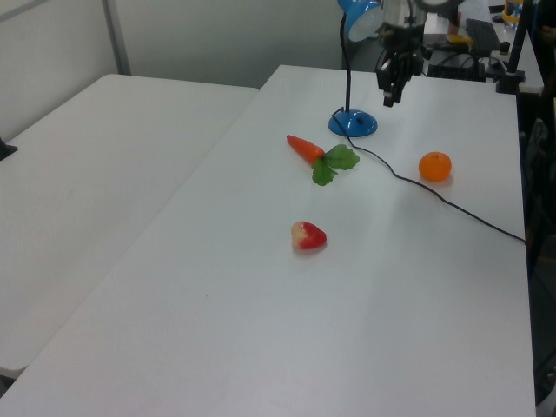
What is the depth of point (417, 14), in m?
1.02
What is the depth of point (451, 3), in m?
0.89
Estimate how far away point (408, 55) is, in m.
1.12
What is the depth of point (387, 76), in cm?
108.0
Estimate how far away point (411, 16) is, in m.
1.02
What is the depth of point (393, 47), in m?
1.07
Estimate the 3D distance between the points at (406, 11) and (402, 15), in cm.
0.9
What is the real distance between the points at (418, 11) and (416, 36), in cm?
5.4
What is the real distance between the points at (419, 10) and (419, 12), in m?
0.003
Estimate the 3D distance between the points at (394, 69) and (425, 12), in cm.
12.4
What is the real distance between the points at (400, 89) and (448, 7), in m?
0.27
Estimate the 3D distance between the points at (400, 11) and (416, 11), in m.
0.03
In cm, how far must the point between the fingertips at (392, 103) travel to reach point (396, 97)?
1.7
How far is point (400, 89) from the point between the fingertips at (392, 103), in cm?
3.5
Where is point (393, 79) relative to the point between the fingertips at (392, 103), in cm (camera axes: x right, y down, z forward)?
-0.9, -3.9, -5.9
